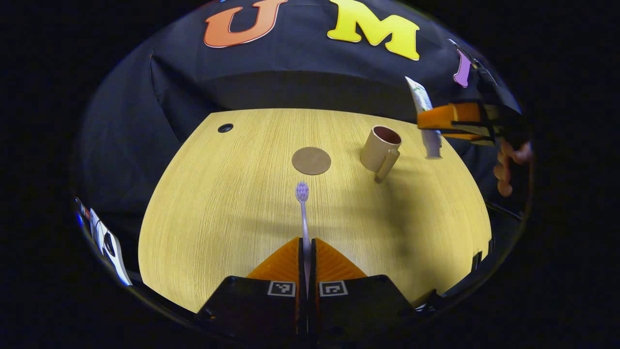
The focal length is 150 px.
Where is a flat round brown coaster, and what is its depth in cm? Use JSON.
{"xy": [311, 160], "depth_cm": 35.4}
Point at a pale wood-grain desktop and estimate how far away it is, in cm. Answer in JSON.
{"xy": [232, 217], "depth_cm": 25.5}
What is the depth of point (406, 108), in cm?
51.0
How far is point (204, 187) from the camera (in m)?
0.283
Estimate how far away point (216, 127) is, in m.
0.418
